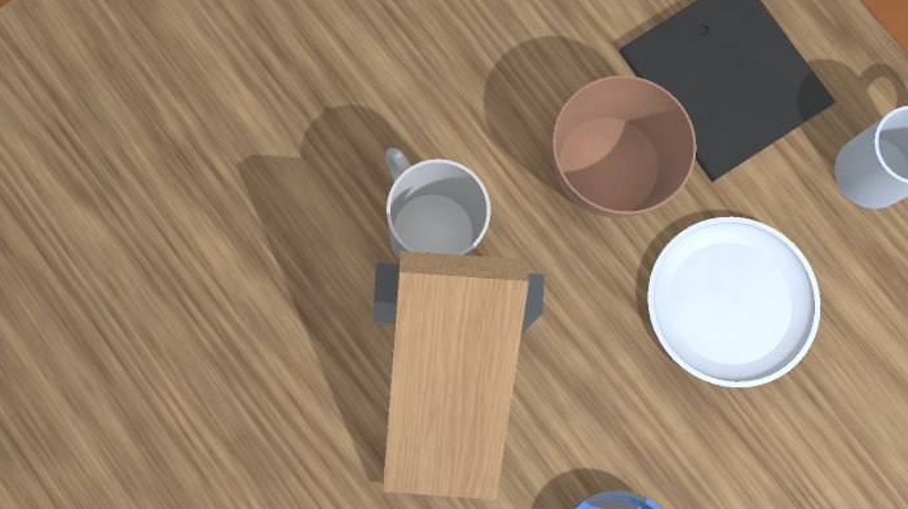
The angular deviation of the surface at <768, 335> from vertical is 90 deg.
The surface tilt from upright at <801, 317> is 61 deg.
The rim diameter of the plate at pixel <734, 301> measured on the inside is 141 mm.
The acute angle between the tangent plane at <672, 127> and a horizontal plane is 81 deg.
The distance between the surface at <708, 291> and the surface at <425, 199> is 264 mm.
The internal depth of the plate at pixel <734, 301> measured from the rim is 13 mm.
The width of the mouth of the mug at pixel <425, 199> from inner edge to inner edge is 79 mm.
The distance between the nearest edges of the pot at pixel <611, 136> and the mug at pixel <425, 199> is 68 mm.
